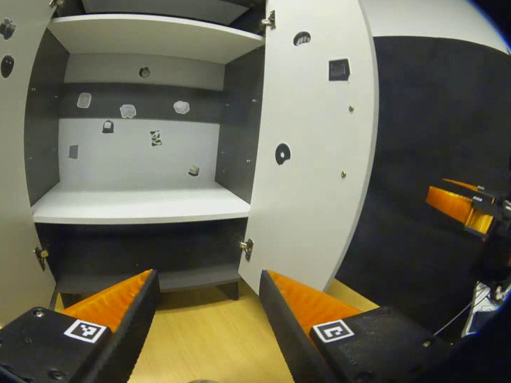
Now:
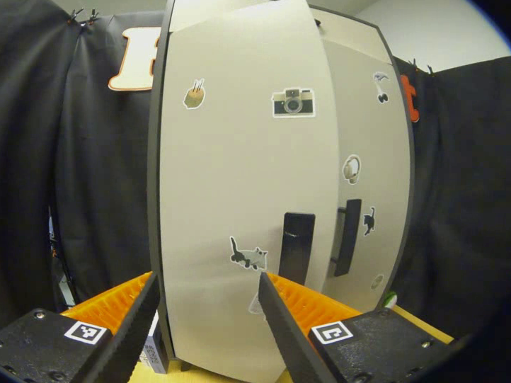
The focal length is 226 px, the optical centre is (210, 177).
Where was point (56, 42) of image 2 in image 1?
out of view
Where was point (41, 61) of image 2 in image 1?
out of view
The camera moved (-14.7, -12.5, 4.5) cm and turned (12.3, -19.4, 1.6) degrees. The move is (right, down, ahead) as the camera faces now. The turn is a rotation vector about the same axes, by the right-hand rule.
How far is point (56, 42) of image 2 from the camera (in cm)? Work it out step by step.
In image 1: out of view, so can't triangulate
Depth ≈ 51.7 cm
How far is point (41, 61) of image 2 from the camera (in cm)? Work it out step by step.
In image 1: out of view, so can't triangulate
Depth ≈ 47.8 cm
